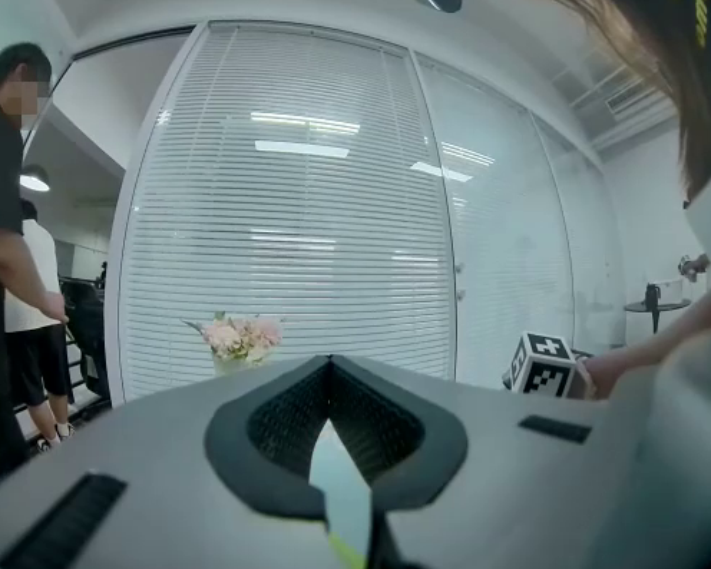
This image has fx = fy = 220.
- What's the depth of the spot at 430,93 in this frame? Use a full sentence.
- Along the camera's viewing axis, the spot at 430,93 is 0.797 m out.
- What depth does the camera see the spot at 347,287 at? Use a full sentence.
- The z-distance from the camera to the spot at 347,287 is 0.637 m.
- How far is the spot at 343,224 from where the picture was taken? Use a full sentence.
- By my estimate, the spot at 343,224 is 0.638 m from the camera.
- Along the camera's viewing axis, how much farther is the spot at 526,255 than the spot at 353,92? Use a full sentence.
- The depth offset of the spot at 526,255 relative to the spot at 353,92 is 0.242 m.
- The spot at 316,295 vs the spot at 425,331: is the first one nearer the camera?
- yep
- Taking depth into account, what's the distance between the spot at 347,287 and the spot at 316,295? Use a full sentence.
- From the spot at 347,287 to the spot at 316,295 it is 0.096 m.
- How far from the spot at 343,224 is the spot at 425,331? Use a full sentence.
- The Euclidean distance from the spot at 425,331 to the spot at 343,224 measures 0.440 m.
